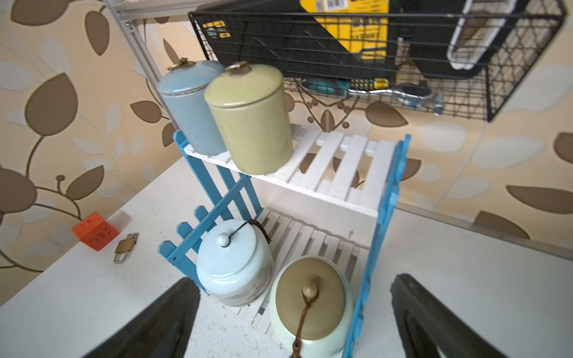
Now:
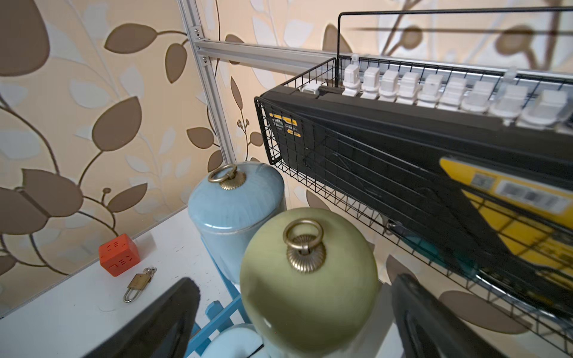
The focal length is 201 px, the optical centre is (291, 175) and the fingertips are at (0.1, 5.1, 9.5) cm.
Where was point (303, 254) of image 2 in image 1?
[237, 69]
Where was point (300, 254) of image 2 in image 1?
[236, 71]
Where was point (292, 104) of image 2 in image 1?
[216, 6]
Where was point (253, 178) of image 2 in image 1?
[200, 65]
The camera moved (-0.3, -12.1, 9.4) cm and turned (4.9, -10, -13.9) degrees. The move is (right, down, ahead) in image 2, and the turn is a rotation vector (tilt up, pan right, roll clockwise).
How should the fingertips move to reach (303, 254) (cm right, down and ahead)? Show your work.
In image 1: (237, 69)
Lens distortion: small, but non-square pixels can throw off triangulation
Depth by eye ≈ 10.9 cm
Right of the camera ≈ 0.6 cm
Down from the camera ≈ 4.0 cm
Offset = (right, down, depth) - fingertips = (0.6, 4.0, 10.9) - (0.1, 5.1, 9.5) = (0.5, -1.1, 1.4) cm
Would closing now pinch that exact spot? no
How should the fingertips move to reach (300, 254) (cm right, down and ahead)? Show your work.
In image 1: (236, 71)
Lens distortion: small, but non-square pixels can throw off triangulation
Depth by eye ≈ 10.9 cm
Right of the camera ≈ 0.5 cm
Down from the camera ≈ 4.0 cm
Offset = (right, down, depth) - fingertips = (0.5, 4.0, 10.9) - (0.1, 5.1, 9.5) = (0.4, -1.1, 1.4) cm
Would closing now pinch that exact spot? no
